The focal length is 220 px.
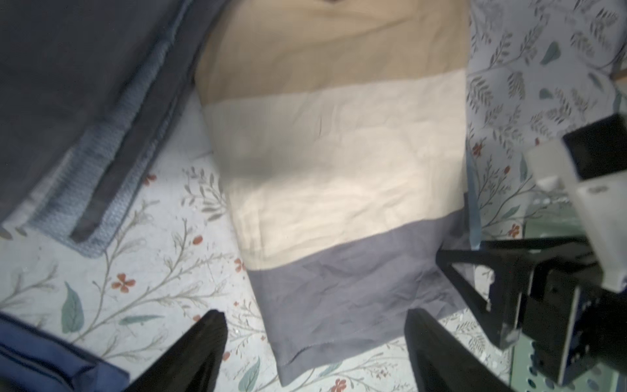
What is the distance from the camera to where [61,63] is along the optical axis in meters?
0.122

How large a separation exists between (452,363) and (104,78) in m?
0.208

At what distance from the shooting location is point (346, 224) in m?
0.181

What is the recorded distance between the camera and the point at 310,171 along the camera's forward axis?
163 mm

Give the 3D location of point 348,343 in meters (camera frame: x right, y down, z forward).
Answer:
(0.035, 0.134, 0.211)

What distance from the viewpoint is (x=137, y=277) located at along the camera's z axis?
0.162 m

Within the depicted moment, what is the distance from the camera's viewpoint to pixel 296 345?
0.651 ft

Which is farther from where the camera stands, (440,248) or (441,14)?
(440,248)

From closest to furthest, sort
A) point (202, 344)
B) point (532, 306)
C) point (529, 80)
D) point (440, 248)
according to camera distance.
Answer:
point (202, 344) < point (532, 306) < point (440, 248) < point (529, 80)

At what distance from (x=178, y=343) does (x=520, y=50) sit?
0.350 meters

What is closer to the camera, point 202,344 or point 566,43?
point 202,344

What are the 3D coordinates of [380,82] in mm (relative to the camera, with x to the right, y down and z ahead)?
(50, -78, 163)

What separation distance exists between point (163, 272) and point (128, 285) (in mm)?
24

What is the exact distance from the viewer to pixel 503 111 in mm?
226

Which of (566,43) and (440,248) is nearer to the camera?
(440,248)

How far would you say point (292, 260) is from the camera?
0.176 metres

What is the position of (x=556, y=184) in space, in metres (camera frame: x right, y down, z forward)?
(0.156, -0.006, 0.140)

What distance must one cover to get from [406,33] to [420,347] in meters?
0.187

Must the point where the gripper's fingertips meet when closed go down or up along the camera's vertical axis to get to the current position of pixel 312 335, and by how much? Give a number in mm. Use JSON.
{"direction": "down", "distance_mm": 70}

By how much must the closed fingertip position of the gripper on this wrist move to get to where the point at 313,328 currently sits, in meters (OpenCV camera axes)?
(0.000, 0.063, 0.105)

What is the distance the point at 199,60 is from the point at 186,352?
0.149 m

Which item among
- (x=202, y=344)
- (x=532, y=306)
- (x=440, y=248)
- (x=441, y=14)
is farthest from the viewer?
(x=440, y=248)

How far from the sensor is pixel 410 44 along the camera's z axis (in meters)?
0.164

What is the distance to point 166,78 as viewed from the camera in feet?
0.448

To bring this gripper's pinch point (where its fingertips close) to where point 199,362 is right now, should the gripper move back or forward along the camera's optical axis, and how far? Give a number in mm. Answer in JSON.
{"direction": "back", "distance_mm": 19}

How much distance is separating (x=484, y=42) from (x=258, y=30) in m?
0.216

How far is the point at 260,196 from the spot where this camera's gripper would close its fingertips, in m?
0.093
